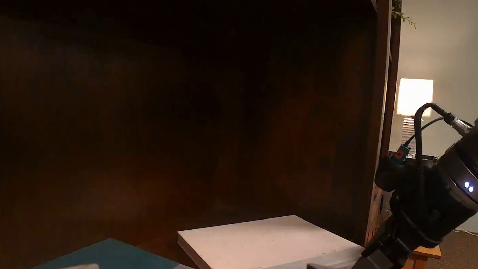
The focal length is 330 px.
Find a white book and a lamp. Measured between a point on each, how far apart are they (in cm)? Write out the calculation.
White book: at (256, 261), depth ≈ 43.3 cm
Lamp: at (414, 92), depth ≈ 239.8 cm
Difference across the image ≈ 180.0 cm
Depth difference = 239.8 - 43.3 = 196.5 cm
Total distance = sqrt(difference across the image^2 + depth difference^2) = sqrt(180.0^2 + 196.5^2) = 266.5 cm
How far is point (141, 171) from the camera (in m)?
0.507
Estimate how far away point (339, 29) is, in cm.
53.1
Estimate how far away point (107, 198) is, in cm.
45.8
